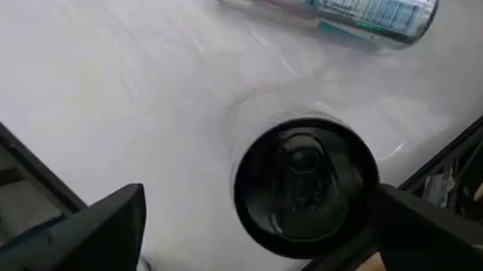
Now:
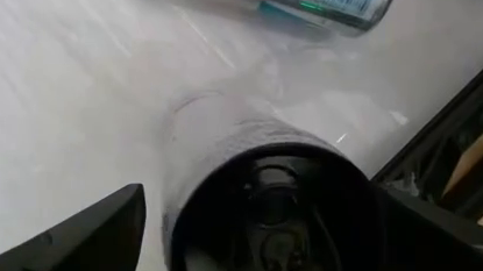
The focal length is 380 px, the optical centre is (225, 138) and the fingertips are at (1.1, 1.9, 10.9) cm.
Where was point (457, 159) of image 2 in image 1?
out of view
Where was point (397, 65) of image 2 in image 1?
[442, 74]
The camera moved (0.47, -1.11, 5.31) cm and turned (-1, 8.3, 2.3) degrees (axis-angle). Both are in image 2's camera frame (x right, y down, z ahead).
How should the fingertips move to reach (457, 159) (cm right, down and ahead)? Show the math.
Match in image 1: out of view, so can't triangulate
Estimated depth ≈ 24.3 cm
Right of the camera ≈ 15.0 cm
Down from the camera ≈ 1.4 cm
From the fingertips = (right, down, depth) − fingertips = (15.0, 1.4, 24.3) − (1.1, 1.9, 10.9) = (13.9, -0.5, 13.4) cm
Between the fingers? no
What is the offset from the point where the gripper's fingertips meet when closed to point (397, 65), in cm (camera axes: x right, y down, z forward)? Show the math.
Match in image 1: (442, 74)
Lens distortion: small
Without the rotation = (442, 74) rotated by (1, -8.3, -2.3) degrees = (372, 65)
Parallax in x = 372 − 397 = -25 px
Pixels from centre = 372 − 225 = 147 px
Depth = (focal length × move right − pixels from centre × move ahead) / parallax = (380 × 0.47 − 147 × 5.31) / (-25) = (178.6 − 780.57) / (-25) = -601.97 / (-25) = 24.1 cm
Right of the camera = (x − centre x) × depth / focal length = (397 − 225) × 24.1 / 380 = 10.9 cm
Down from the camera = (y − centre y) × depth / focal length = (65 − 138) × 24.1 / 380 = -4.6 cm
From the fingertips = (right, down, depth) − fingertips = (10.9, -4.6, 24.1) − (1.1, 1.9, 10.9) = (9.8, -6.5, 13.2) cm
Between the fingers? no
